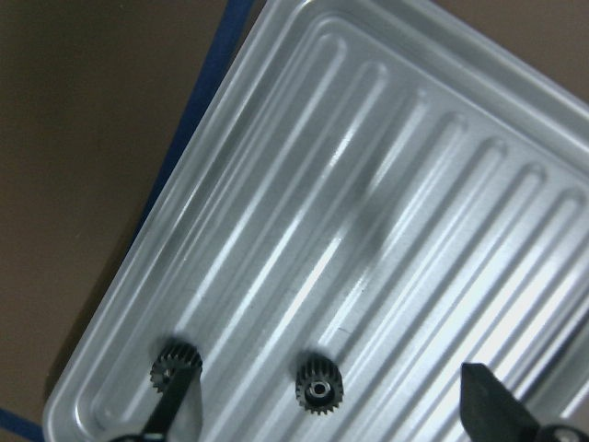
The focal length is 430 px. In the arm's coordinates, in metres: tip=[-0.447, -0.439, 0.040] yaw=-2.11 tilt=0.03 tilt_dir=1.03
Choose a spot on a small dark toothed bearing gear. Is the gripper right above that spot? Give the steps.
Small dark toothed bearing gear: pixel (319, 387)
Spot straight below the gripper: (324, 336)
Gap right in the image ~ -0.003 m
Gap up in the image ~ -0.023 m
Image right, in the arm's axes = (cos(yaw), sin(yaw)) = (cos(-2.11), sin(-2.11)) = (-0.513, -0.858)
Image up, in the arm's axes = (-sin(yaw), cos(yaw)) = (0.858, -0.513)
Move = gap right * image right + gap up * image up = -0.003 * (-0.513, -0.858) + (-0.023) * (0.858, -0.513) = (-0.018, 0.014) m
Target = tip + move = (-0.447, -0.439) + (-0.018, 0.014) = (-0.465, -0.425) m
Length of the move = sqrt((-0.018)**2 + 0.014**2) = 0.023 m
Lined up (within 0.02 m)? 0.023 >= 0.02, so no
